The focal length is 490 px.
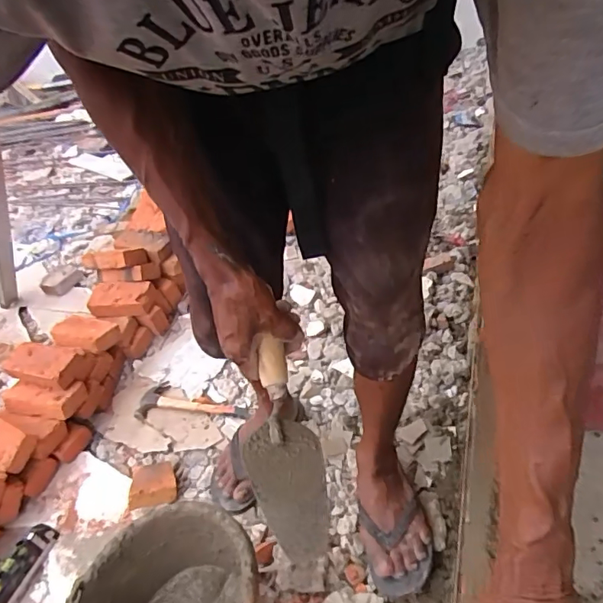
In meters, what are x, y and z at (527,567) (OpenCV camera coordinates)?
(0.144, 0.170, 0.314)

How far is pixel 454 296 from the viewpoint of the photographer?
1.256 metres

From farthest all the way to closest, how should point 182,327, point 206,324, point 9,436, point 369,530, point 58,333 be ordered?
point 182,327
point 58,333
point 9,436
point 369,530
point 206,324

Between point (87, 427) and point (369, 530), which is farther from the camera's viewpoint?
point (87, 427)

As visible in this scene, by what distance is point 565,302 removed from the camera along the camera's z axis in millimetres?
300

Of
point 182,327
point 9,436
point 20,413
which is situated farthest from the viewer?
point 182,327

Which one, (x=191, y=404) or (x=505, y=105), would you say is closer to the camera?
(x=505, y=105)

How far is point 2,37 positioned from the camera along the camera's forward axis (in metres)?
0.331

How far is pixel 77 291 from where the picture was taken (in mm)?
1487

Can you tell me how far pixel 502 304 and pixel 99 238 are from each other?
5.363 ft

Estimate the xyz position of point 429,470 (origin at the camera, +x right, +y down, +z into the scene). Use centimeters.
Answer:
(23.8, 31.5, 92.0)

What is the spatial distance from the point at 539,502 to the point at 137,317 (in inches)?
42.29

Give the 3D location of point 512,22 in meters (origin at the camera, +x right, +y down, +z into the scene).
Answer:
(0.101, -0.133, 0.236)

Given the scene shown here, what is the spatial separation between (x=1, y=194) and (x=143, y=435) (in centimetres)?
73.6

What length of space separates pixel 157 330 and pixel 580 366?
1.101 m

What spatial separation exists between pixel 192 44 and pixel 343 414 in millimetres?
865

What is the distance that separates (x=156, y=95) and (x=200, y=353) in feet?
2.726

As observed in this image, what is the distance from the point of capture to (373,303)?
58.3 centimetres

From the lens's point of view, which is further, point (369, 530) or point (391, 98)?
point (369, 530)

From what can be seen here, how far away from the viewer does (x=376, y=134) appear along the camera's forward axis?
49.9 cm

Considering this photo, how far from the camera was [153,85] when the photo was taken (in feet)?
1.432

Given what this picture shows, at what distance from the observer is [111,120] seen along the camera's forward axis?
427 mm

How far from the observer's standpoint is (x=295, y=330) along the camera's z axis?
1.726 ft
